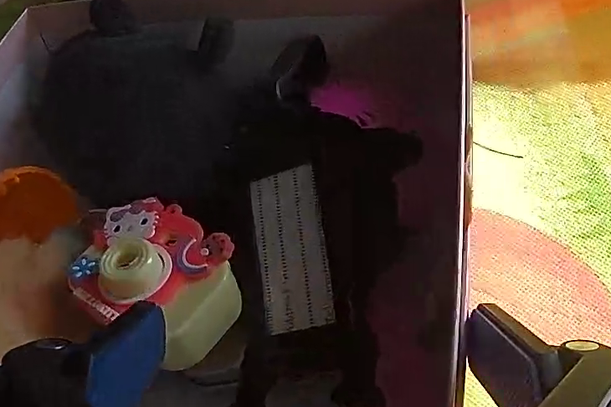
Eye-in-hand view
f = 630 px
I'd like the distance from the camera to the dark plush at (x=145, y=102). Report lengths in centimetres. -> 21.5 cm
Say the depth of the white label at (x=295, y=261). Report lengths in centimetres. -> 18.2 cm
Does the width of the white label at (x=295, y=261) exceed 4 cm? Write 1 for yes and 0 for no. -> 0
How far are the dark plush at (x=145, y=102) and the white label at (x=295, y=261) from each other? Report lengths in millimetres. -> 81 mm
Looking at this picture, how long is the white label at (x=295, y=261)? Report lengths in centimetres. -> 4.9 cm
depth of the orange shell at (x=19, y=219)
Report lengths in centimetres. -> 19.0 cm
